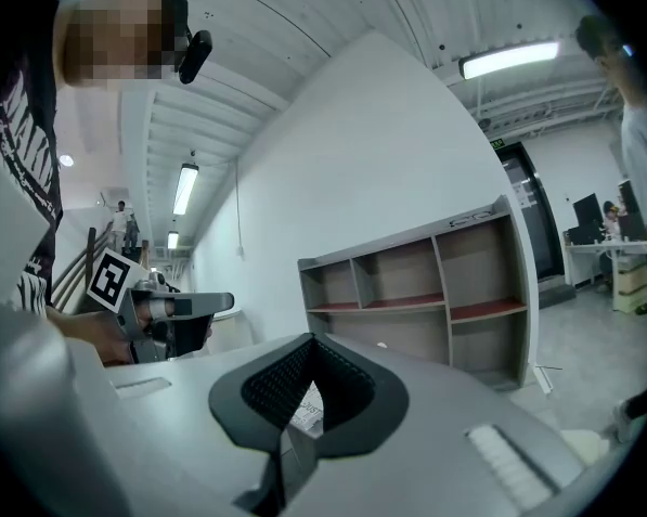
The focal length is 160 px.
Quick one: depth of the point at <460, 176>? No need to be exact. Tell me briefly.
Roughly 466 mm from the viewpoint.
What's the camera depth reading for the point at <419, 149>? No need to be exact. Answer in a sentence.
I'd estimate 544 mm.
How distant is the point at <397, 154> from the point at <264, 234>? No need to be exact. Tell me briefly.
Roughly 1072 mm.
What depth would a depth sensor at the camera report for the point at <364, 366>? No need to be exact. Tell me briefly.
Looks like 65 mm.
what's the real distance the point at <371, 236> to the point at <224, 314>
No need to be exact. Tell me briefly.
Around 1279 mm.
Range to the point at <371, 236>? No need to be exact. Tell me briefly.
About 711 mm from the camera.
How far from the camera would you say the point at <264, 234> is? No need to be exact. Tell me briefly.
1275 mm or so.
